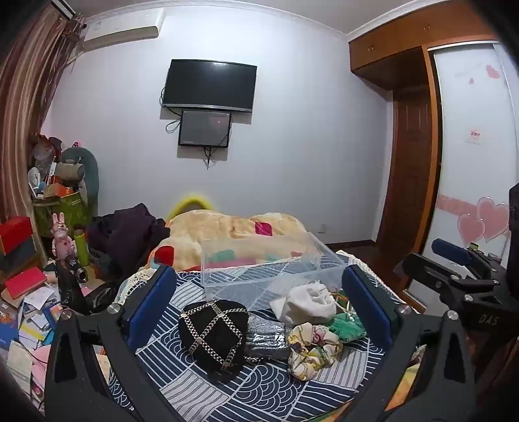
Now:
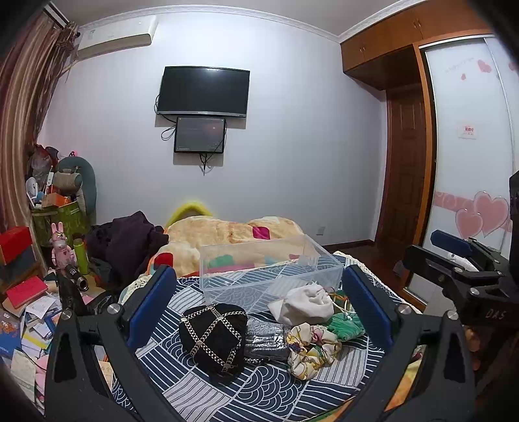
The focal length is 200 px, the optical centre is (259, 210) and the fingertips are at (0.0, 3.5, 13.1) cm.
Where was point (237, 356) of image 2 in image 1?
[237, 355]
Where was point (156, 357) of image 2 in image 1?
[154, 353]
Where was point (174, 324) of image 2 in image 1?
[174, 319]
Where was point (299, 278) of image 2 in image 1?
[301, 276]
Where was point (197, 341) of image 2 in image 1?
[197, 338]
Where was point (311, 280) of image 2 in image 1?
[313, 279]
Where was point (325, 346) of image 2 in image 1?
[326, 347]
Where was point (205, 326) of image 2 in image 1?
[205, 323]
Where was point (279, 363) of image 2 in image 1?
[279, 363]
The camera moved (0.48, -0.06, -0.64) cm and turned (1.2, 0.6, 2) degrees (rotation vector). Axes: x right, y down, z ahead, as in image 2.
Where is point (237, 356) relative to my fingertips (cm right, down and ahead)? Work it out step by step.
Same point in image 1: (237, 355)
Lens distortion: too large to triangulate
Depth ≈ 20.2 cm
Right of the camera ≈ -2.9 cm
Down from the camera ≈ 18.6 cm
Offset = (right, down, depth) - fingertips = (-2.9, 18.6, 20.2) - (0.0, 3.5, 13.1) = (-2.9, 15.1, 7.1) cm
Between the fingers? no
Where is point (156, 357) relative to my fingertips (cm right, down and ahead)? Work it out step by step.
Same point in image 1: (154, 353)
Lens distortion: too large to triangulate
Depth ≈ 20.6 cm
Right of the camera ≈ -15.4 cm
Down from the camera ≈ 22.0 cm
Offset = (right, down, depth) - fingertips = (-15.4, 22.0, 20.6) - (0.0, 3.5, 13.1) = (-15.4, 18.5, 7.5) cm
Between the fingers? no
